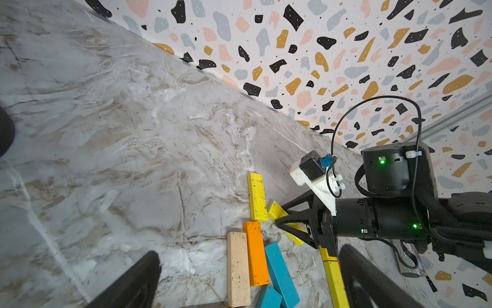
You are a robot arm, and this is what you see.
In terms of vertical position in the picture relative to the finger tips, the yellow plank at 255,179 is further up.
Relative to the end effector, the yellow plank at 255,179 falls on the right.
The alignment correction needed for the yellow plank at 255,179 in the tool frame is 0.025 metres to the right and 0.102 metres down.
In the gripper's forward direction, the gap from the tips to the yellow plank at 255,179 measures 0.233 metres.
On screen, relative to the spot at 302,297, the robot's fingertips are higher.
